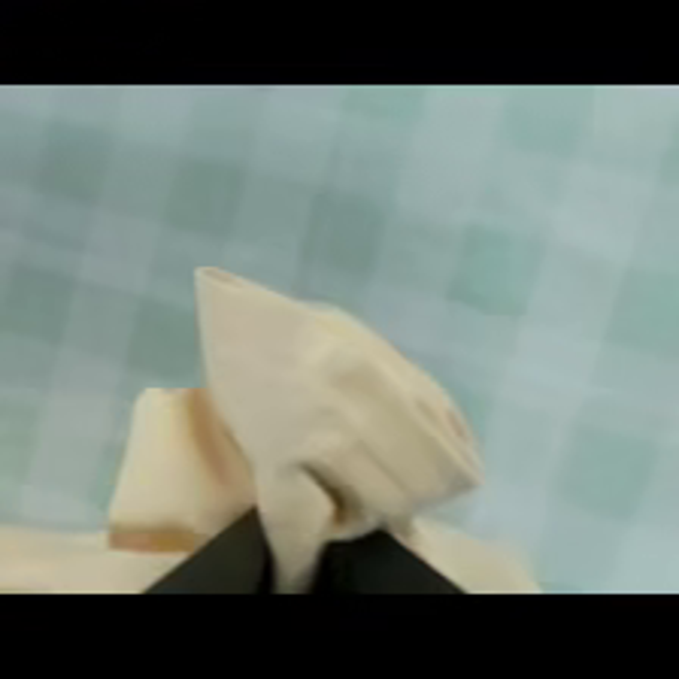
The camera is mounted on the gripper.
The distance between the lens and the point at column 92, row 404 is 393 mm.
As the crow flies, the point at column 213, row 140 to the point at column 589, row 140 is 192 mm.
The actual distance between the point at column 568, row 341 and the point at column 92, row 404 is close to 258 mm.
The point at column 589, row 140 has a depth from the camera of 342 mm.
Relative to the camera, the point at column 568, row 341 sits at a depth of 351 mm.
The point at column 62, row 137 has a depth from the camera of 388 mm.
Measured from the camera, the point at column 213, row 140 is 376 mm away.
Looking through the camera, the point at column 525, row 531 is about 361 mm away.
